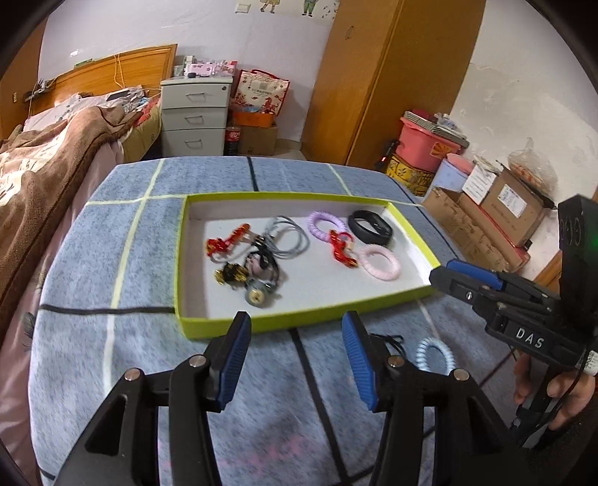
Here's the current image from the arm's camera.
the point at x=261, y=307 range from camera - 18.9 cm
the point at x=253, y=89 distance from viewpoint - 120.9 cm
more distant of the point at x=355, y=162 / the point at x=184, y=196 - the point at x=355, y=162
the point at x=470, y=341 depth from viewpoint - 20.9 cm
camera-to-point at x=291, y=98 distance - 145.0 cm
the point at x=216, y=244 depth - 21.0 cm
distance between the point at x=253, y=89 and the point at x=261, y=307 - 156.4 cm
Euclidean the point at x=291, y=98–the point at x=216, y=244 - 172.2 cm
